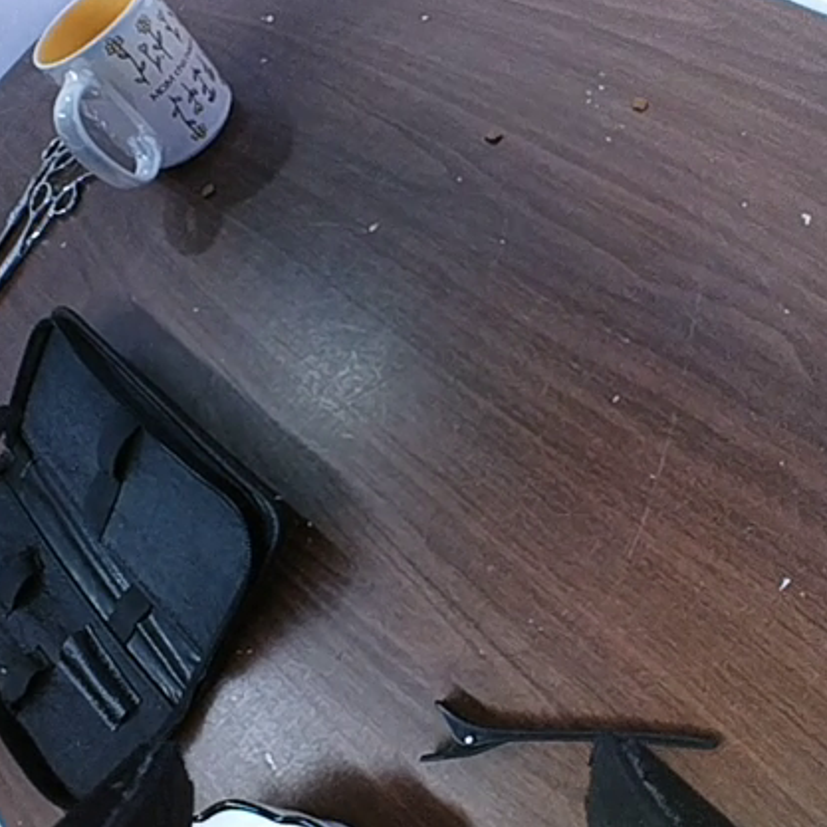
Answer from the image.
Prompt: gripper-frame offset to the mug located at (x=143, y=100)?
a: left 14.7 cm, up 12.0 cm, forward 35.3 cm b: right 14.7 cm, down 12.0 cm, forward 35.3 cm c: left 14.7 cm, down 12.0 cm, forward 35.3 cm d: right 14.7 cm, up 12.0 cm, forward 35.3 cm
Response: a

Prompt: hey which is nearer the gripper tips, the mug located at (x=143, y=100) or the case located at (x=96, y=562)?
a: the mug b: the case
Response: b

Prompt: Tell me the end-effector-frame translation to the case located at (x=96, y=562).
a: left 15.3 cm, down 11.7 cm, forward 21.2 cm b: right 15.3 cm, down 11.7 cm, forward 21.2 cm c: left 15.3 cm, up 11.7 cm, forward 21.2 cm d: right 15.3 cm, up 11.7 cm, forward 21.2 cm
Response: a

